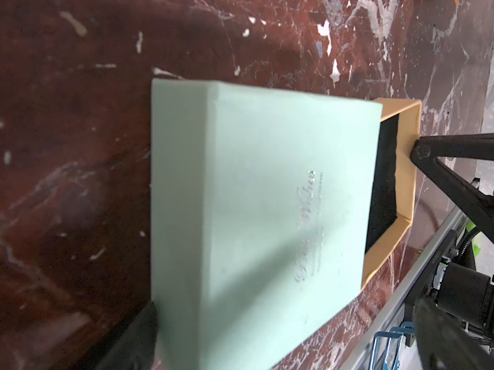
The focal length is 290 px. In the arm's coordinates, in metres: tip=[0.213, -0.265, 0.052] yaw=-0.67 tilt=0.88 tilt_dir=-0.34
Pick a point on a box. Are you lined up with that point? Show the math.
Box: pixel (265, 158)
Spot straight below the gripper: (275, 309)
Offset right in the image ≈ -0.004 m
Offset up in the image ≈ 0.050 m
Image right, in the arm's axes = (cos(yaw), sin(yaw)) = (cos(-0.67), sin(-0.67)) = (0.784, -0.621)
Image up, in the arm's axes = (-sin(yaw), cos(yaw)) = (0.621, 0.784)
Move = offset right × image right + offset up × image up = -0.004 × (0.784, -0.621) + 0.050 × (0.621, 0.784) = (0.028, 0.042) m
Target = tip + move = (0.213, -0.265) + (0.028, 0.042) = (0.241, -0.223) m
Distance to move = √(0.028² + 0.042²) = 0.050 m
Lined up (within 0.02 m)? 0.050 ≥ 0.02, so no
